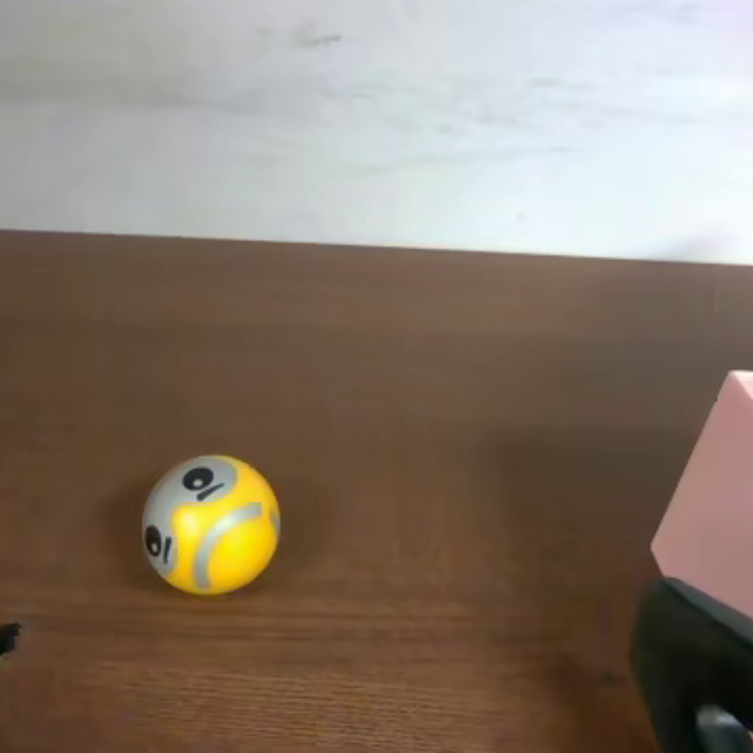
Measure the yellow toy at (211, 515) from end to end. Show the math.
Actual span ≈ 5.7 cm
Edges: (211, 457), (211, 595)
Span in pixels = 595 − 457 = 138 px
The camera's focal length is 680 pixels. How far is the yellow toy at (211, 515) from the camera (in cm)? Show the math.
Distance = focal length × actual span / span in pixels = 680 × 5.7 / 138 = 28.1 cm
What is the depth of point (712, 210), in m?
0.584
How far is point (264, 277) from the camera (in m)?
0.559
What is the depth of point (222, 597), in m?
0.297
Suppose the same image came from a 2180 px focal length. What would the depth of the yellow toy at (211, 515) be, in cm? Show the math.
Distance = focal length × actual span / span in pixels = 2180 × 5.7 / 138 = 90.0 cm
